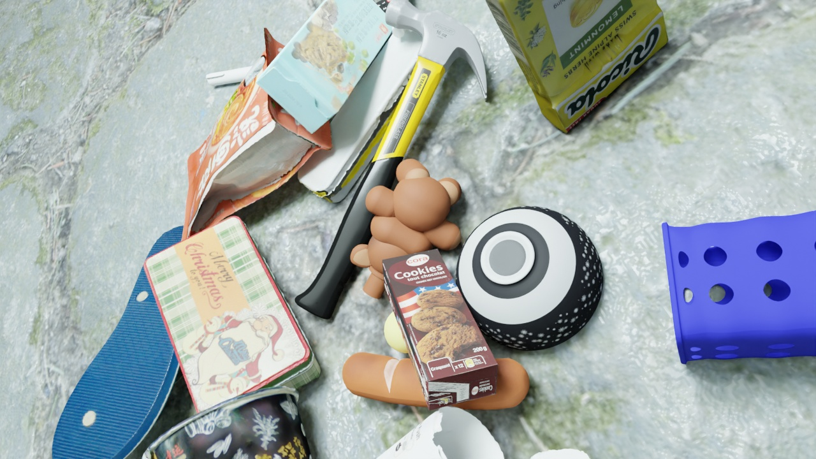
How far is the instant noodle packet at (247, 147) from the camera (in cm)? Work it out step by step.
Opposite edges: (266, 29), (182, 239)
Actual size ≈ 26.2 cm
Apparent size = √((266 − 182)² + (239 − 29)²) = 226 px
Focal length ≈ 580 px
Depth = focal length × actual size / apparent size = 580 × 26.2 / 226 = 67.2 cm
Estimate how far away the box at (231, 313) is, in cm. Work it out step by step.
Opposite edges: (225, 218), (293, 388)
Actual size ≈ 18.2 cm
Apparent size = √((293 − 225)² + (388 − 218)²) = 183 px
Depth = focal length × actual size / apparent size = 580 × 18.2 / 183 = 57.7 cm
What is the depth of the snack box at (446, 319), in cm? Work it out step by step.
Opposite edges: (415, 253), (468, 401)
Actual size ≈ 12.6 cm
Apparent size = √((468 − 415)² + (401 − 253)²) = 157 px
Depth = focal length × actual size / apparent size = 580 × 12.6 / 157 = 46.5 cm
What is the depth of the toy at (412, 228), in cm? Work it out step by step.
Opposite edges: (455, 180), (367, 294)
Actual size ≈ 13.4 cm
Apparent size = √((455 − 367)² + (294 − 180)²) = 144 px
Depth = focal length × actual size / apparent size = 580 × 13.4 / 144 = 54.0 cm
